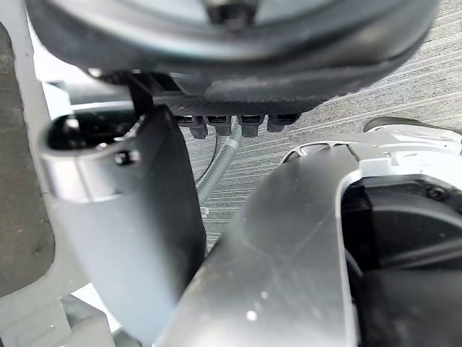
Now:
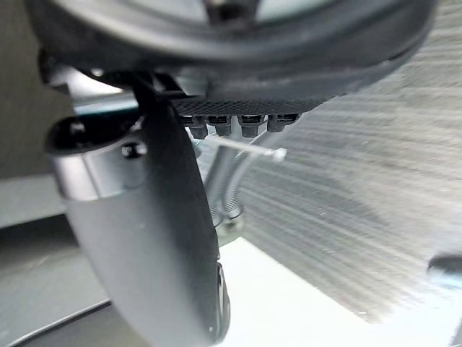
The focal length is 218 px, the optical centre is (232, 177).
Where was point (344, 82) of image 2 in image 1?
on the gripper
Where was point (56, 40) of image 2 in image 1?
on the gripper
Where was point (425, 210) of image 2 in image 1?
hidden
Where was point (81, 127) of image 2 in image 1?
on the gripper
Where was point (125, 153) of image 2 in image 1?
on the gripper
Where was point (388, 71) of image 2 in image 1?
on the gripper
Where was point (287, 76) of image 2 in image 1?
on the gripper
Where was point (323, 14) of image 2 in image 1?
on the gripper
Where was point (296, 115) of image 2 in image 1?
on the gripper
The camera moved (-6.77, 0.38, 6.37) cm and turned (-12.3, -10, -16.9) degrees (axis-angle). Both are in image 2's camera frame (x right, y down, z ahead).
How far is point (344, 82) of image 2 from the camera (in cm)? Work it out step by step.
Match in image 1: it moves with the camera, so can't triangulate
Depth by eye ≈ 6.5 cm
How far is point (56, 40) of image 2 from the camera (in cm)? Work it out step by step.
Match in image 1: it moves with the camera, so can't triangulate
Depth by eye ≈ 5.0 cm
